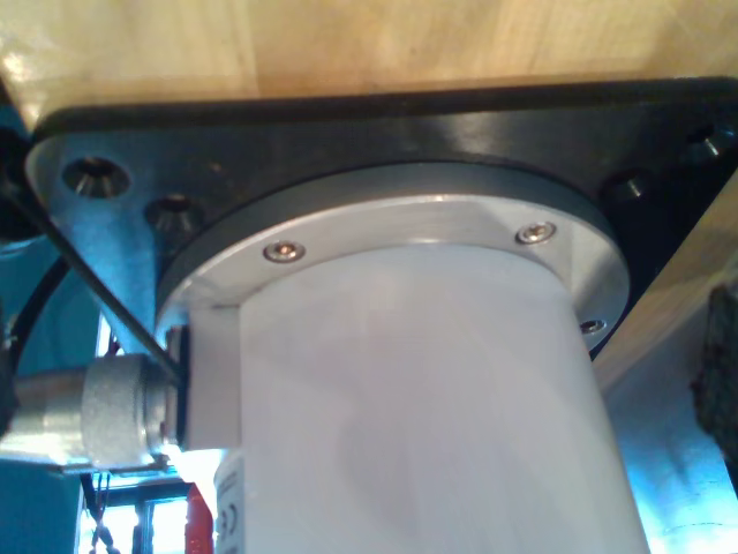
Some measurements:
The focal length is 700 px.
**Question:** Is it the spot at pixel (489, 463) or the spot at pixel (676, 217) that's farther from the camera?
**Answer:** The spot at pixel (676, 217) is farther.

**Question:** At what distance from the camera does the black mounting plate at (347, 139) appear?
**Answer:** The depth is 129 mm.

**Question:** quick check: the spot at pixel (405, 282) or the spot at pixel (108, 82) closer to cam?
**Answer:** The spot at pixel (108, 82) is nearer.

**Question:** Compare the depth of the spot at pixel (717, 209) and the spot at pixel (355, 458); which is closer to the camera?
**Answer:** That's the spot at pixel (355, 458).

**Question:** camera to the spot at pixel (594, 413) distance pls
**Answer:** I'd estimate 143 mm.

**Question:** How far is it from the black mounting plate at (347, 139) over to the spot at pixel (676, 217)?
**Answer:** It comes to 83 mm.

